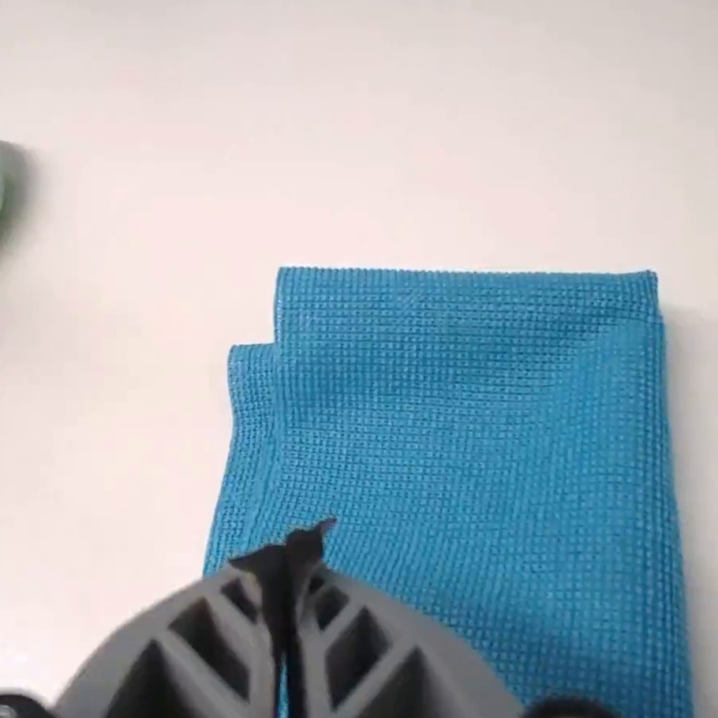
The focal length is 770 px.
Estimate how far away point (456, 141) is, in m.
0.294
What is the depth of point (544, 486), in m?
0.180
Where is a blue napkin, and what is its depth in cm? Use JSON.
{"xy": [478, 433], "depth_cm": 19.7}
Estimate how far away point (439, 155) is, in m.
0.291
